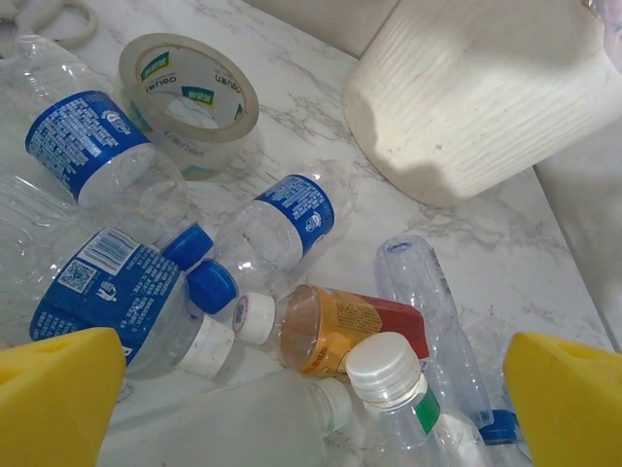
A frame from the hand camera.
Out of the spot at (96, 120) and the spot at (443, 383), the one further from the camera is the spot at (443, 383).
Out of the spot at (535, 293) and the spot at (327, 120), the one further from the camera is the spot at (535, 293).
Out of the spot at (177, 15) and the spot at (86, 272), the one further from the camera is the spot at (177, 15).
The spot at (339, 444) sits 10.3 inches from the camera.
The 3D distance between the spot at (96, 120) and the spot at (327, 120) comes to 10.3 inches.
